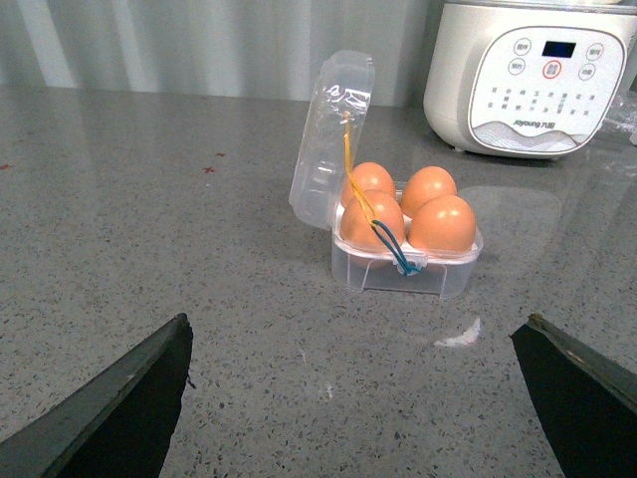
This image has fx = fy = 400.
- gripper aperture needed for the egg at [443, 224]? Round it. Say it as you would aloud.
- Four centimetres
